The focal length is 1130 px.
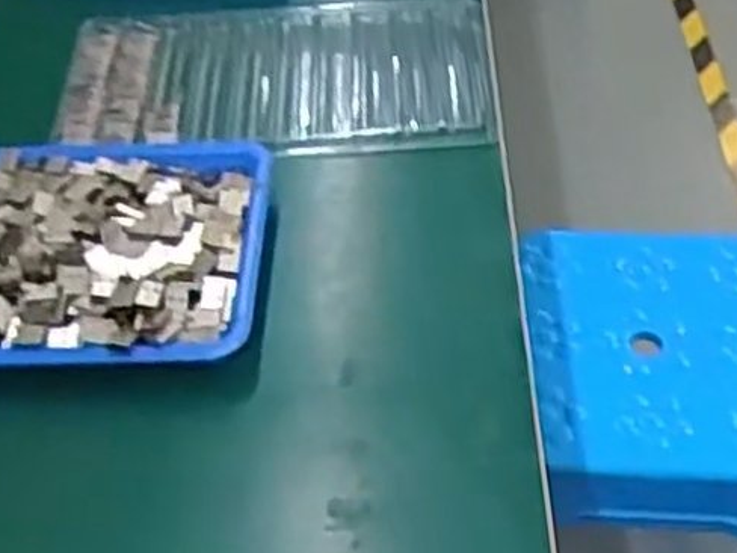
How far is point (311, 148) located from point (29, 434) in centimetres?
26.3

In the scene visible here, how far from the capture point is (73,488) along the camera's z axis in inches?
22.20

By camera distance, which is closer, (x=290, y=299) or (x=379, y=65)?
(x=290, y=299)

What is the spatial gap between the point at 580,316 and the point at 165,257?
1.597 feet

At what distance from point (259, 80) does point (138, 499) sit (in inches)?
15.43

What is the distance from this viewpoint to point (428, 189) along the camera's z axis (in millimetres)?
703

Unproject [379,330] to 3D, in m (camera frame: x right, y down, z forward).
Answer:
(0.006, 0.030, 0.629)

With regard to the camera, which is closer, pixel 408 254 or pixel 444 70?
pixel 408 254

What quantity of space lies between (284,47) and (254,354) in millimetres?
327

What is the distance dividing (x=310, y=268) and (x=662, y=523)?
432 millimetres

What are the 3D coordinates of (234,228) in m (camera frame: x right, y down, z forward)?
(-0.077, -0.027, 0.652)

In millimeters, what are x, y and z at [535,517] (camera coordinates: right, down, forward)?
(80, 115, 542)

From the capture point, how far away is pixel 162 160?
0.706 m

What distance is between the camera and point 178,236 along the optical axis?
0.653 metres

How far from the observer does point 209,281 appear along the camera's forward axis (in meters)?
0.626

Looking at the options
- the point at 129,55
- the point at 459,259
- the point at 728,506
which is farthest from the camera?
the point at 728,506

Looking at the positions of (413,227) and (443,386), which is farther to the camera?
(413,227)

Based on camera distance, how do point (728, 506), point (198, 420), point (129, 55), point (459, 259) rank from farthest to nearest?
point (728, 506)
point (129, 55)
point (459, 259)
point (198, 420)

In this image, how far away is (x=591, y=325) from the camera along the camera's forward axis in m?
1.006

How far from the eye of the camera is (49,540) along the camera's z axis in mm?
551

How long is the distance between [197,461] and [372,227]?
0.632 ft

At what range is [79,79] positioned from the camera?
0.800 metres

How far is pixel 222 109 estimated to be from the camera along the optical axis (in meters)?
0.867
